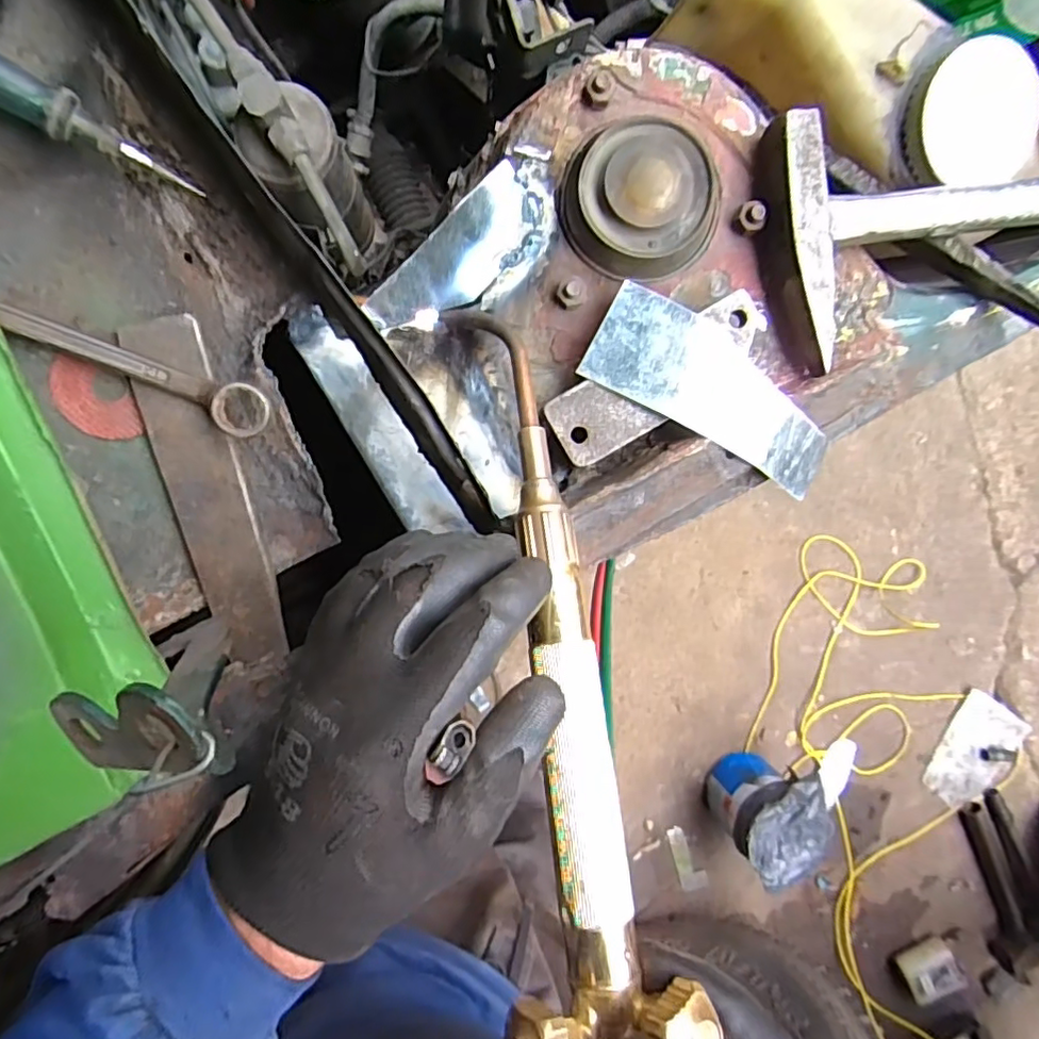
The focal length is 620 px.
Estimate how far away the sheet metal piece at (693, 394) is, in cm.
31.2
